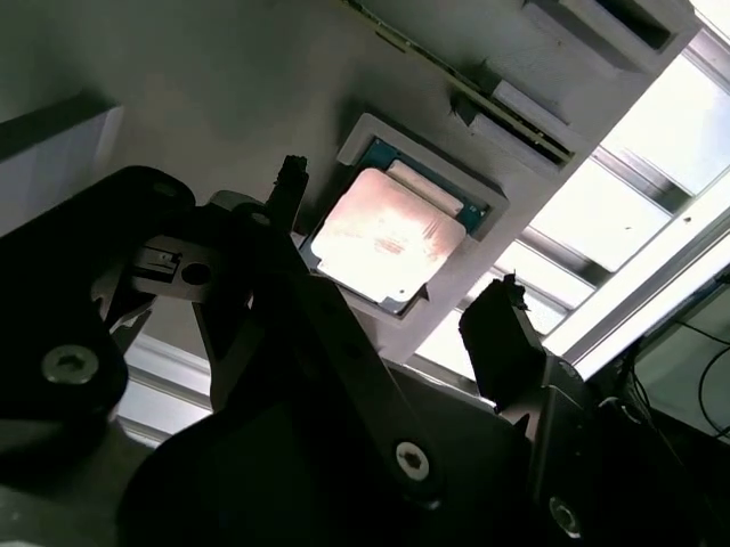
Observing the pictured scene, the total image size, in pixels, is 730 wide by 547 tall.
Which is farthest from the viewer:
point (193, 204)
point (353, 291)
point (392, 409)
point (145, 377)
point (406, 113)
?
point (145, 377)

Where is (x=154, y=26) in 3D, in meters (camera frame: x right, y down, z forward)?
(-0.062, -0.073, 0.134)

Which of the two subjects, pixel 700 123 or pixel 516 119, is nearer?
pixel 516 119

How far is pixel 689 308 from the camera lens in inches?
41.68

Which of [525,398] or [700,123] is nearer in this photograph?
[525,398]

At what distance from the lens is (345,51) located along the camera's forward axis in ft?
0.447

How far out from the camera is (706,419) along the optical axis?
1278mm

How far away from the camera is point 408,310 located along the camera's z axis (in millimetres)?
174

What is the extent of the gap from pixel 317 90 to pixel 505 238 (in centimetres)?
8.6

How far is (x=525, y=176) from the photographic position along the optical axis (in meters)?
0.156

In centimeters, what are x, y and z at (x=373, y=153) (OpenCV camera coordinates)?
(0.3, -3.7, 14.1)

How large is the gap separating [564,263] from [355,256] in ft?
0.292

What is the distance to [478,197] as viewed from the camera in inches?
5.86

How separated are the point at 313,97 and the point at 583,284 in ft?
0.434

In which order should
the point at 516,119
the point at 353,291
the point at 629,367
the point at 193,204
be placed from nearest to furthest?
1. the point at 193,204
2. the point at 516,119
3. the point at 353,291
4. the point at 629,367

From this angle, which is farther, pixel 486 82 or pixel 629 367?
pixel 629 367

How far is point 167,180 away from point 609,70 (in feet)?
0.431

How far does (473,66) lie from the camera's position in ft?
0.451

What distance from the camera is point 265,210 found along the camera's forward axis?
117 mm

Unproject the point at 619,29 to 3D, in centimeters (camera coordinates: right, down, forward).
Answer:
(6.4, -6.0, 11.1)

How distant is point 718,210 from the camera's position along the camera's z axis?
17.0 cm

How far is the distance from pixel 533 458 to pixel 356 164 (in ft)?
0.325

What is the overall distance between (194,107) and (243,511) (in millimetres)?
129
